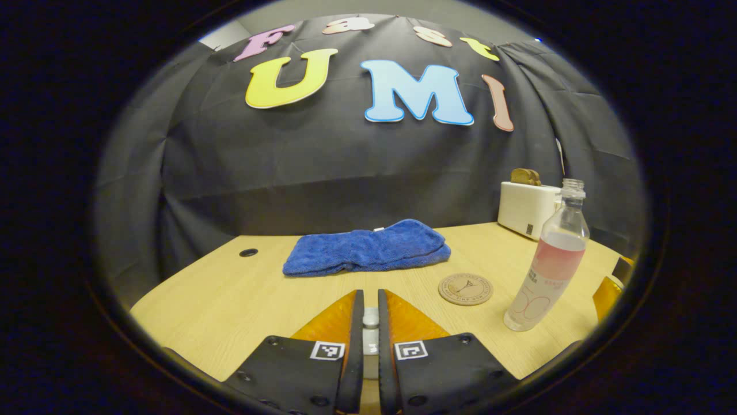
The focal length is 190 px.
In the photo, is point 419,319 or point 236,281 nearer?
point 419,319

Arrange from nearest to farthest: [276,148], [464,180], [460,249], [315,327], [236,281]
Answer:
[315,327], [236,281], [460,249], [276,148], [464,180]

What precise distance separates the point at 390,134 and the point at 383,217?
0.30m

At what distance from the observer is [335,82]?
45.5cm

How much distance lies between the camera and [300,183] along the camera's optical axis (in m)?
0.53

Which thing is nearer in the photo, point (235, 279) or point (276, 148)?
point (235, 279)

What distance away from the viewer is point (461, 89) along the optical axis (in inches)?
18.49

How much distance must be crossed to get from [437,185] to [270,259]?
0.55 metres

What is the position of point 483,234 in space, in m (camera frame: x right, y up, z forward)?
(0.354, -0.078, 0.487)

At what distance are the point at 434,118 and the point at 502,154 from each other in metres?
0.32

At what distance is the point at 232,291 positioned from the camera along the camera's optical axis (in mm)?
249

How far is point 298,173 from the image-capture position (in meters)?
0.52

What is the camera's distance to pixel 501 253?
351 millimetres

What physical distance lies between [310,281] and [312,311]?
3.62 inches

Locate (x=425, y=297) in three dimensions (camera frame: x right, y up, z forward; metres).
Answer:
(0.088, -0.150, 0.250)

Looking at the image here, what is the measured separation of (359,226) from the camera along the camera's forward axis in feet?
1.91

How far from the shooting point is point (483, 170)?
55.9 centimetres
